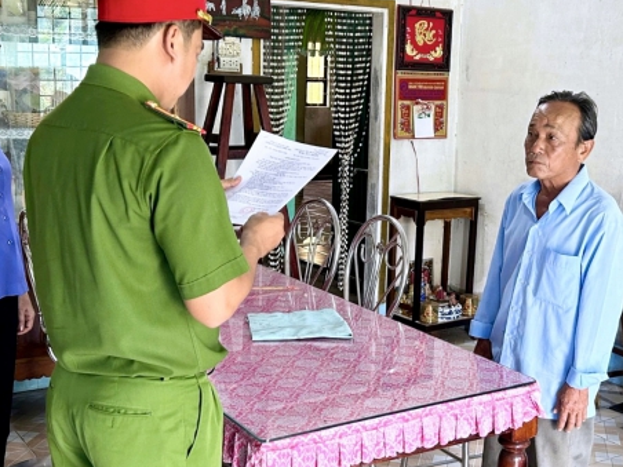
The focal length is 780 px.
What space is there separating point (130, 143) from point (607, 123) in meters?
3.82

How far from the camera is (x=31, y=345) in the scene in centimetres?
344

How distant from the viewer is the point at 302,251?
6858 mm

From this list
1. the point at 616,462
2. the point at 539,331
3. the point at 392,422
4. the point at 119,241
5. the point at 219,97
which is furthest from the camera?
the point at 219,97

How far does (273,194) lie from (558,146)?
756mm

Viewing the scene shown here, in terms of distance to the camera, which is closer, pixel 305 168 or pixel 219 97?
pixel 305 168

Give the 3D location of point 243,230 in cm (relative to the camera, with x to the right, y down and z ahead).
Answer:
(-11, 0, 127)

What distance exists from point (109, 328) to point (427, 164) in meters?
4.39

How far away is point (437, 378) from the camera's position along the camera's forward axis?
1829 millimetres

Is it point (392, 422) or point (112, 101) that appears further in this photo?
point (392, 422)

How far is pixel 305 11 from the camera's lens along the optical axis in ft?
17.8

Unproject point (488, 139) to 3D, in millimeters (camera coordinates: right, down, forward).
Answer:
(1153, -611, 5186)

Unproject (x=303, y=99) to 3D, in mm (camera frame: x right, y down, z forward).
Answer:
(-111, -1901, 11179)

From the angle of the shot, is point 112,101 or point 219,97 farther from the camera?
point 219,97

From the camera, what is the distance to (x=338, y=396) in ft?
5.57

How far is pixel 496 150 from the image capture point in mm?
5125

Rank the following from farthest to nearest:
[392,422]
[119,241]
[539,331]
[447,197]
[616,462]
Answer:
[447,197] > [616,462] > [539,331] > [392,422] > [119,241]

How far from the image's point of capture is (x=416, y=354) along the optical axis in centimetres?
200

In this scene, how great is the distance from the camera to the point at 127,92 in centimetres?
118

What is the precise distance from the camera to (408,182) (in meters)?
5.33

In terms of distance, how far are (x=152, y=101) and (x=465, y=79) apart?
4.43m

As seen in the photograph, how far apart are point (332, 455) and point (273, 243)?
499mm

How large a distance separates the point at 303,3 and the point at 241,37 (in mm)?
481
